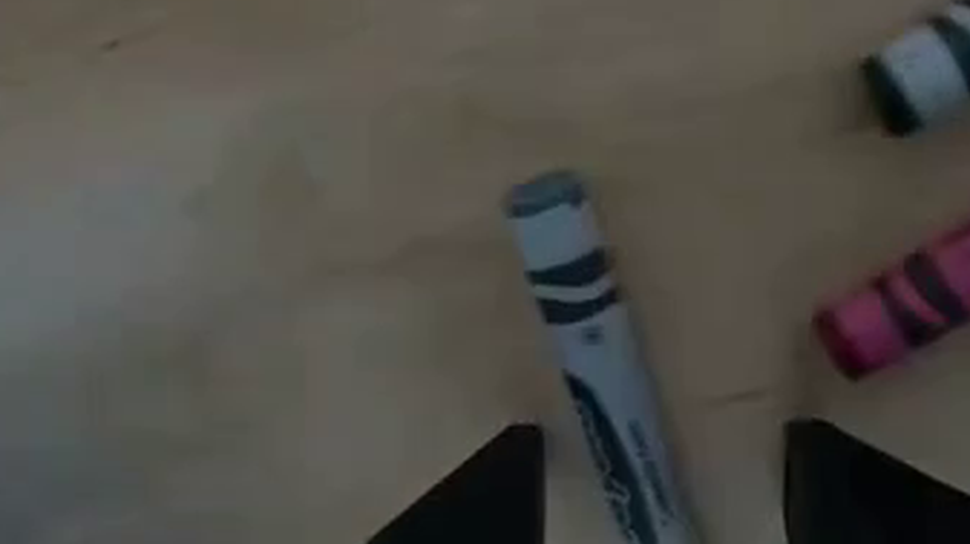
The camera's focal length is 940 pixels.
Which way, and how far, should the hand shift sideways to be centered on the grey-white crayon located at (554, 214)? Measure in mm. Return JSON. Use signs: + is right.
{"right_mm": -14}
